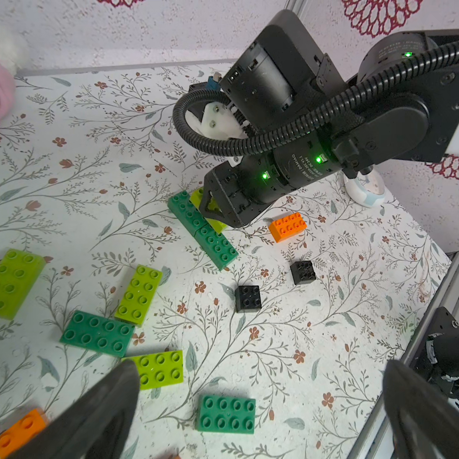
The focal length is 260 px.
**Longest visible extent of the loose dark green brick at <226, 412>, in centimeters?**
~6.8 cm.

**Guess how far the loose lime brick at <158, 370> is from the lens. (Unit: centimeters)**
~28.5 cm.

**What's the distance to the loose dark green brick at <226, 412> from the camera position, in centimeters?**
~29.1 cm.

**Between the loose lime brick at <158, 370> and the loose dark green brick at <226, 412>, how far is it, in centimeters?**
~8.9 cm.

